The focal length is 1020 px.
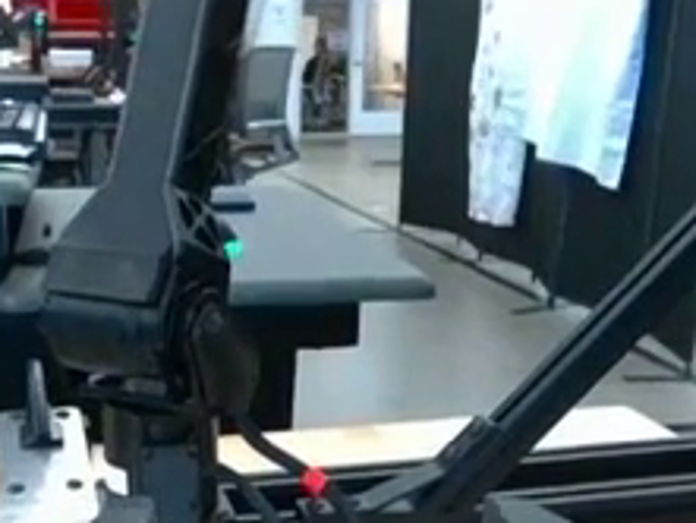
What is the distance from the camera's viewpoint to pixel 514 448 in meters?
0.519

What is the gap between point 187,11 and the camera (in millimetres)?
464

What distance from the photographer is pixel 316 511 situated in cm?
50.0

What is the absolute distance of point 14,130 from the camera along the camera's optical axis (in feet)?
3.252

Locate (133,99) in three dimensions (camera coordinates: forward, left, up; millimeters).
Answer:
(467, 99, 74)

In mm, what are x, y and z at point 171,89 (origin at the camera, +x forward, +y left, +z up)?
(462, 80, 76)

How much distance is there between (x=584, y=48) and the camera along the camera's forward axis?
3871 mm

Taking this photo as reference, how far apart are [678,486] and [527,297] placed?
3738 millimetres

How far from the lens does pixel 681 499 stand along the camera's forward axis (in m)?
0.560

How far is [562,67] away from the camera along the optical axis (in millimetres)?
4001

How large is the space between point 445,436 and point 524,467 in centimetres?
7.5

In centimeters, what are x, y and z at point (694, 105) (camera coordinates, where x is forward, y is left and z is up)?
(349.6, -110.1, 49.2)

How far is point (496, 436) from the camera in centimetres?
51.6

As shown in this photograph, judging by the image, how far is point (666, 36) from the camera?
3.627 metres

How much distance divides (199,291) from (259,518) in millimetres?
124

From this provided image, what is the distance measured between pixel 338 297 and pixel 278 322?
0.058m

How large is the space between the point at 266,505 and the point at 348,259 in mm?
434

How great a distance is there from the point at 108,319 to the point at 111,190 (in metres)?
0.060
